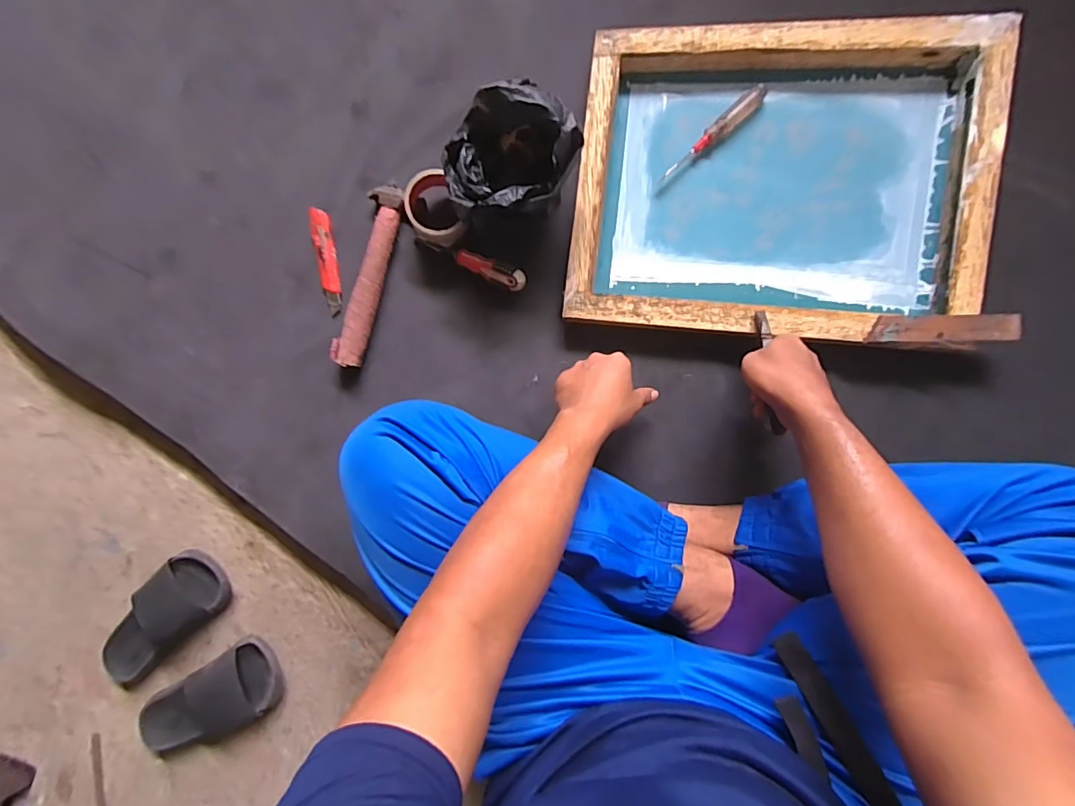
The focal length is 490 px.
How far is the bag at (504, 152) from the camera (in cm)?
61.9
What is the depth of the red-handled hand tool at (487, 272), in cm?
68.4
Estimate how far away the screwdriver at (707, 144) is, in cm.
64.1
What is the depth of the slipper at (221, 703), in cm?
77.1
